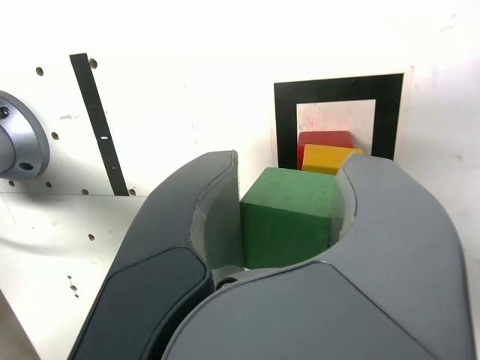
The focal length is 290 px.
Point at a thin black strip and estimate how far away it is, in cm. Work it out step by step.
Position in the image: (80, 64)
Edge pixels: (77, 54), (122, 195)
Span in the image = √((122 − 77)² + (195 − 54)²) = 148 px
Physical span ≈ 14.8 cm
Distance from the camera = focal length × physical span ÷ span in the image = 290 × 14.8 ÷ 148 = 29.0 cm
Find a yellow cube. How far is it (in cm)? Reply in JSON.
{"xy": [322, 159], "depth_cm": 18.9}
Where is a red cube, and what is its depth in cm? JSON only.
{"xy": [340, 139], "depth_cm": 23.2}
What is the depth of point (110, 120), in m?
0.293
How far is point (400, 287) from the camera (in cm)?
5.6
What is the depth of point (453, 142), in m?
0.229
